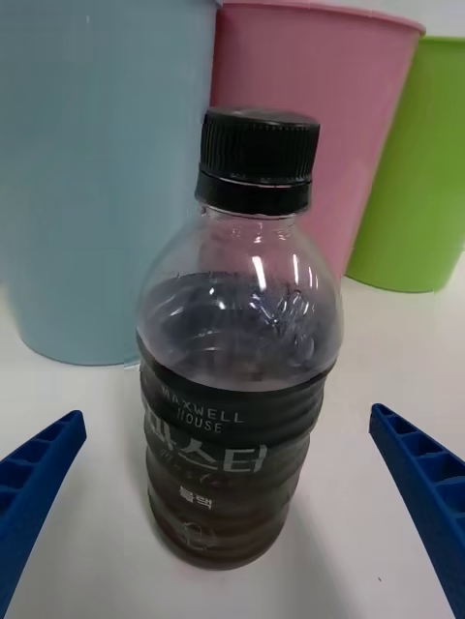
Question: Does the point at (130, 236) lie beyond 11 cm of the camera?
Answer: Yes

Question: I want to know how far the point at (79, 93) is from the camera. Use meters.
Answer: Depth: 0.182 m.

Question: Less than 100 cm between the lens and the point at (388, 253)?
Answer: Yes

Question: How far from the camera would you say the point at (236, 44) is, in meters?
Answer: About 0.241 m.

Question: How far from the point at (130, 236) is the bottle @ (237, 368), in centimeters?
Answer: Approximately 15.6 cm.

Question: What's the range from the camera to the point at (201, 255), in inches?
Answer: It's about 4.2 in away.

